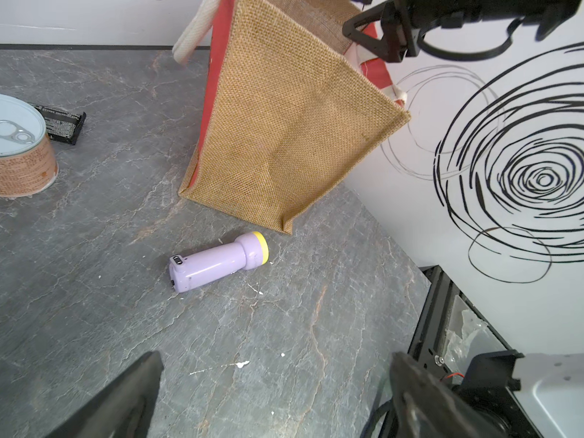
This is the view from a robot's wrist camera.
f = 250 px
the short tin near [0, 152] horizontal offset from tool tip:
left by 0.25 meters
the lilac flashlight near [217, 262] horizontal offset from tool tip:
left by 0.07 meters
the tote bag near [291, 125] horizontal offset from tool tip:
right by 0.02 meters
the short tin near [0, 152] vert. offset from the gripper axis, wrist cam:
up by 0.04 meters
tool tip to the short tin near [0, 152] along axis:
0.17 meters
